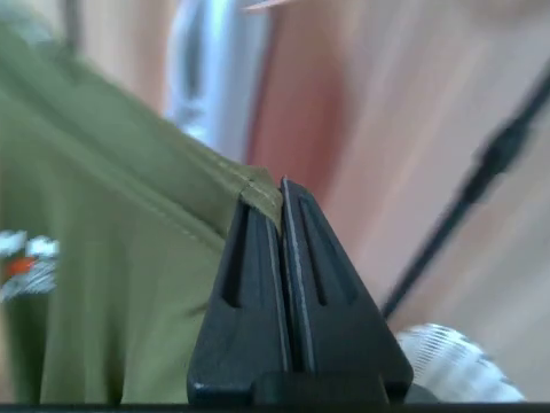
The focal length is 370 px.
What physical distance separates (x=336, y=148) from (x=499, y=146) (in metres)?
0.35

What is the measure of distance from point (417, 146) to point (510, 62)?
0.17 meters

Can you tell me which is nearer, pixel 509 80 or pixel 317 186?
pixel 509 80

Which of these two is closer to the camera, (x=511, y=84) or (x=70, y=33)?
(x=511, y=84)

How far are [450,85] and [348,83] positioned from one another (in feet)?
0.51

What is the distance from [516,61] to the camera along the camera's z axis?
530mm

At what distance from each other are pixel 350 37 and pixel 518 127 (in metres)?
0.32

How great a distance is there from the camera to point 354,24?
591 mm

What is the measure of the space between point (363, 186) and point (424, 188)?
0.361 feet

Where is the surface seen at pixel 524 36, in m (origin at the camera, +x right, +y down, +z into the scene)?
(0.328, -0.225, 0.511)

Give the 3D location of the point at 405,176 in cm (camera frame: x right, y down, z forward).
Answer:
(23.7, -5.6, 69.8)

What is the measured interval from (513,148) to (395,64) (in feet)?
0.91

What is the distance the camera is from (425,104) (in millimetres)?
612

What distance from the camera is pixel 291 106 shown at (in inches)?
27.88

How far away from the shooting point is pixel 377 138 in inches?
26.76

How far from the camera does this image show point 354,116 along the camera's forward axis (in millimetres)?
674

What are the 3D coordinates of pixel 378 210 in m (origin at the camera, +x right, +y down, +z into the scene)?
(0.207, 0.008, 0.762)

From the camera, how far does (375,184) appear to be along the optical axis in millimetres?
734

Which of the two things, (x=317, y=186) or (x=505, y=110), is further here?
(x=317, y=186)

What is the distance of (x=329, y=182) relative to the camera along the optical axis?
30.52 inches

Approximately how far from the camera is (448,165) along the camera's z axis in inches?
25.68
